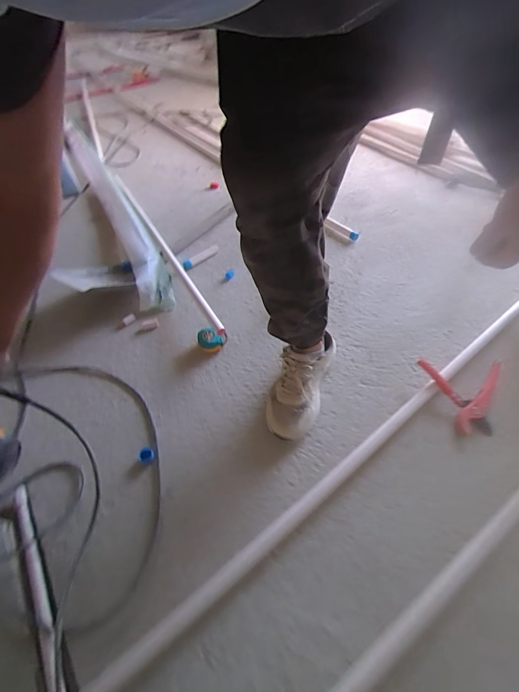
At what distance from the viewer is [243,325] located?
0.939m

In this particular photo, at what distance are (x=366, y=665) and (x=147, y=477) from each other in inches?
19.19

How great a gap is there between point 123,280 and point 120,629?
833 mm

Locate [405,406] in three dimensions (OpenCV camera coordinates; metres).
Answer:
(0.324, 0.135, 0.741)

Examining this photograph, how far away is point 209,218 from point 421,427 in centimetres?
105.9

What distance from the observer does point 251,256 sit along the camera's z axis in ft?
1.741

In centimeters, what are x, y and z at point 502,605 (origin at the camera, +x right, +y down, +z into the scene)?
(39.0, 41.7, 53.4)

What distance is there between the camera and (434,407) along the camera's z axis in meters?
0.728

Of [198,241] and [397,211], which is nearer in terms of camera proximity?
[198,241]

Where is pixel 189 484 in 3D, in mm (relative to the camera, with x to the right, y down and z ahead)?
(-141, 279, 671)

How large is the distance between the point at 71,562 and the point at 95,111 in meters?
2.487

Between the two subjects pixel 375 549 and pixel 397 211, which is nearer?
pixel 375 549

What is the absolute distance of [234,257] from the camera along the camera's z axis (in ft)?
3.740

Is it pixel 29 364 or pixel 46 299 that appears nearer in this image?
pixel 29 364

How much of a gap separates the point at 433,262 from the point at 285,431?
762 millimetres

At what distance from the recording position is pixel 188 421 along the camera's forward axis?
75.6 centimetres

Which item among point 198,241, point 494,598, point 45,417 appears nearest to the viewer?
point 494,598

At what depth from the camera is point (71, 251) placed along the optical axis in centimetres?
109.1

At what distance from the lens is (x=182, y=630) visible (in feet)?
1.722

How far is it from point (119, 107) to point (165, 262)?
1840mm

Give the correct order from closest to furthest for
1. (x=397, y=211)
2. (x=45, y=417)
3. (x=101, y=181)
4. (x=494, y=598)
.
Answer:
(x=494, y=598) → (x=45, y=417) → (x=397, y=211) → (x=101, y=181)

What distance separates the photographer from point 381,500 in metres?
0.641

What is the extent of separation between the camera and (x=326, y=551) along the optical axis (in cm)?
58.9
